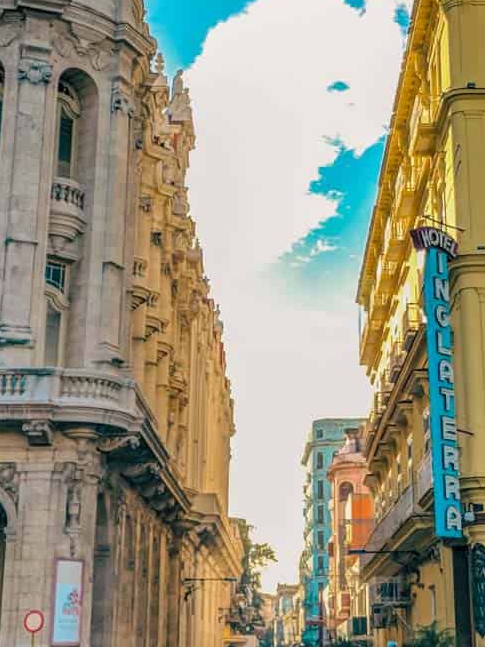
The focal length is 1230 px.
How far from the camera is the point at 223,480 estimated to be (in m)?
79.5

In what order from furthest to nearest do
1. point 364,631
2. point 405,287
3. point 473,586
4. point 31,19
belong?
1. point 364,631
2. point 405,287
3. point 31,19
4. point 473,586

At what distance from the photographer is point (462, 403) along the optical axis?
94.0 ft

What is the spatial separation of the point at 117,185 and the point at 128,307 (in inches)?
132

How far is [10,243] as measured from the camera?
31242mm

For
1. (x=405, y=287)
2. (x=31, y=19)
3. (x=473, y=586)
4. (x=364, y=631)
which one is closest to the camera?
(x=473, y=586)

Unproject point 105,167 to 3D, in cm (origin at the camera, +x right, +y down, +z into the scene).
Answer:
(-370, -423, 3325)

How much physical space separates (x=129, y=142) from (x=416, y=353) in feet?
32.5

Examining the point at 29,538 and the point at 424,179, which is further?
the point at 424,179

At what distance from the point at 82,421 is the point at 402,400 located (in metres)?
12.7

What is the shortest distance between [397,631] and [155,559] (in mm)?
11239

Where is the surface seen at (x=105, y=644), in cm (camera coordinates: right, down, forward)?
(-342, 803, 3230)

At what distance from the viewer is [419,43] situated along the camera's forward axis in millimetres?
35763

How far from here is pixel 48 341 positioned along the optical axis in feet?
107

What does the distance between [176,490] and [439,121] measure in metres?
18.0

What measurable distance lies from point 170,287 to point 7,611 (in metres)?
20.7

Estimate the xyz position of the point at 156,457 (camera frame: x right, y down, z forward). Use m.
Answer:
(-2.42, 3.76, 35.82)

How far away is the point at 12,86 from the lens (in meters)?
32.4

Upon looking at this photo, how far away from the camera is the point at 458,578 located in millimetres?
29919

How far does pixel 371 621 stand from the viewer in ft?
217

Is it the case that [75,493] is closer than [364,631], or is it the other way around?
[75,493]

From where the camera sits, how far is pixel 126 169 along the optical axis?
111 feet

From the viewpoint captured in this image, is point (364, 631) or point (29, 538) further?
point (364, 631)
